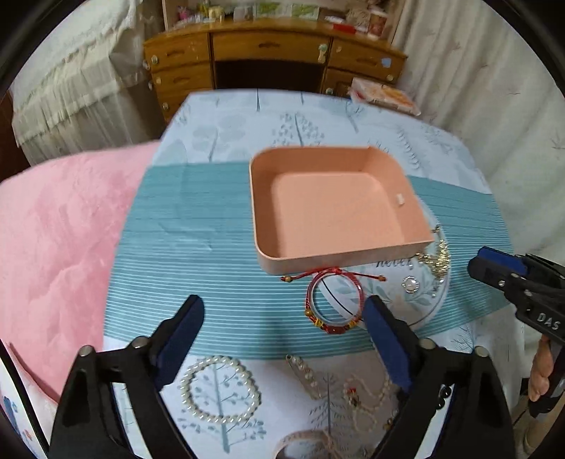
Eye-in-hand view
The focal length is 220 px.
The surface at (297, 381) appears at a camera distance of 170 mm.
The pearl stud at (410, 283) appears at a camera distance of 214 mm.
The empty pink box at (335, 208) appears at a camera distance of 248 mm.
The surface at (371, 404) appears at a camera distance of 159 mm.
The magazine at (385, 95) appears at a camera distance of 608 mm.
The hairpin at (305, 374) appears at a camera distance of 172 mm.
The distance between the camera and the surface at (343, 291) comes out to 209 mm.
